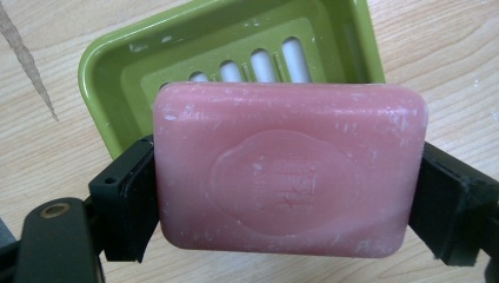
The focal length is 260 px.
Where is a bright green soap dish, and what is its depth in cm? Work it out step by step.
Pixel: (122, 60)
Opposite edges: (84, 99), (370, 17)
Span in the image = √((370 - 84)² + (99 - 17)²) = 298 px
Actual span ≈ 12.4 cm
Distance = focal length × actual span / span in the image = 260 × 12.4 / 298 = 10.8 cm
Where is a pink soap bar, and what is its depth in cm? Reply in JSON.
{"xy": [291, 171], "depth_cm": 7.0}
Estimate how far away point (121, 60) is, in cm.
11.7
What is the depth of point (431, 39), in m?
0.14
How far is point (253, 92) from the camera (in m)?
0.07
